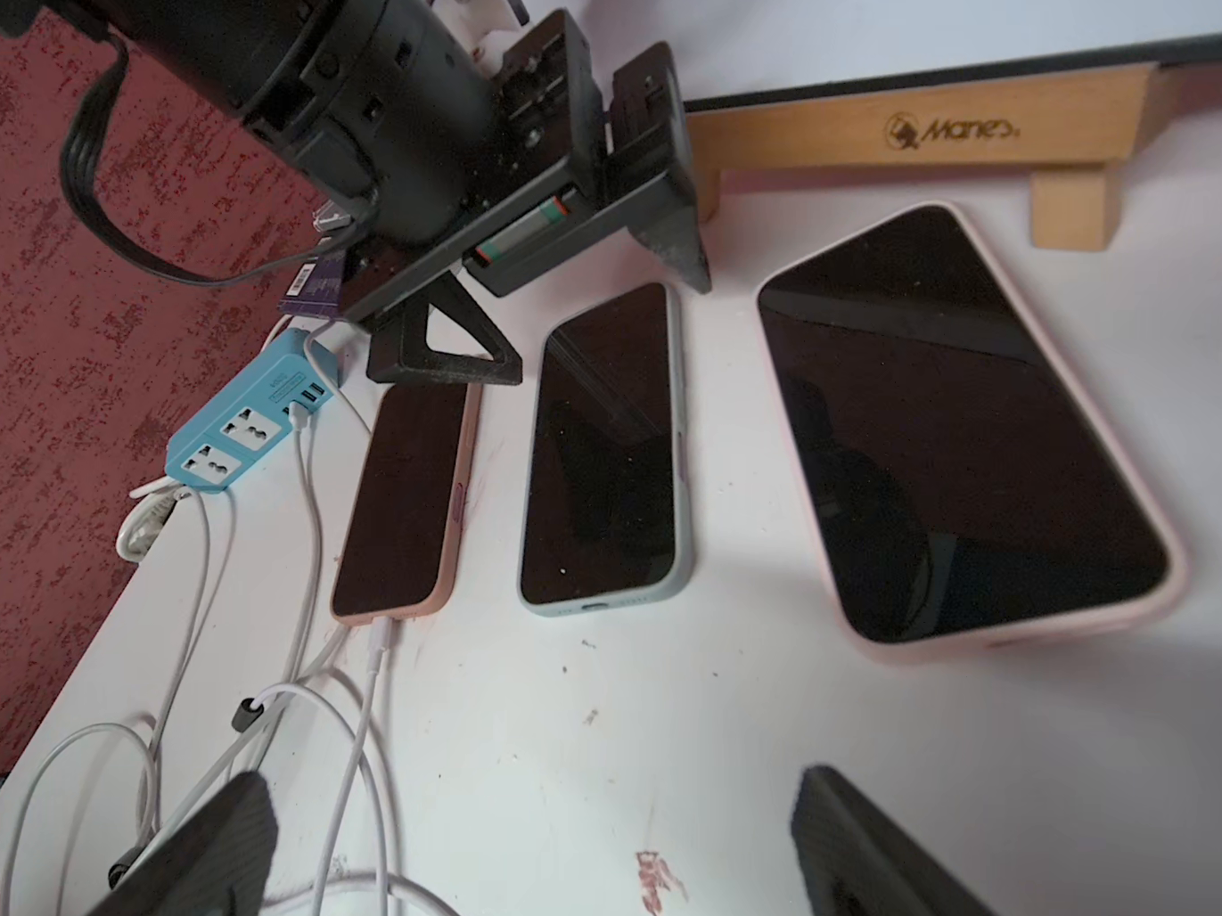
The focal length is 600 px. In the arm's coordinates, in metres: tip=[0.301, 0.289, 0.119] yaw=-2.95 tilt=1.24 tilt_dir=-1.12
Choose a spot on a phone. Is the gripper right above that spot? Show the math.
Phone: at (610, 498)
Where the gripper would land: (760, 889)
Offset right in the image ≈ -0.024 m
Offset up in the image ≈ 0.122 m
Image right, in the arm's axes = (cos(yaw), sin(yaw)) = (cos(-2.95), sin(-2.95)) = (-0.982, -0.190)
Image up, in the arm's axes = (-sin(yaw), cos(yaw)) = (0.190, -0.982)
Move = offset right × image right + offset up × image up = -0.024 × (-0.982, -0.190) + 0.122 × (0.190, -0.982) = (0.047, -0.115) m
New position = tip + move = (0.301, 0.289) + (0.047, -0.115) = (0.348, 0.174) m
Distance to move = √(0.047² + (-0.115)²) = 0.124 m
Lined up (within 0.02 m)? 0.124 ≥ 0.02, so no
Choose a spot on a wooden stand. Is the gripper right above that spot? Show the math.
Wooden stand: at (1062, 123)
Where the gripper would land: (760, 889)
Offset right in the image ≈ 0.133 m
Offset up in the image ≈ 0.139 m
Image right, in the arm's axes = (cos(yaw), sin(yaw)) = (cos(-2.95), sin(-2.95)) = (-0.982, -0.190)
Image up, in the arm's axes = (-sin(yaw), cos(yaw)) = (0.190, -0.982)
Move = offset right × image right + offset up × image up = 0.133 × (-0.982, -0.190) + 0.139 × (0.190, -0.982) = (-0.104, -0.162) m
New position = tip + move = (0.301, 0.289) + (-0.104, -0.162) = (0.197, 0.127) m
Distance to move = √((-0.104)² + (-0.162)²) = 0.193 m
Lined up (within 0.02 m)? 0.193 ≥ 0.02, so no
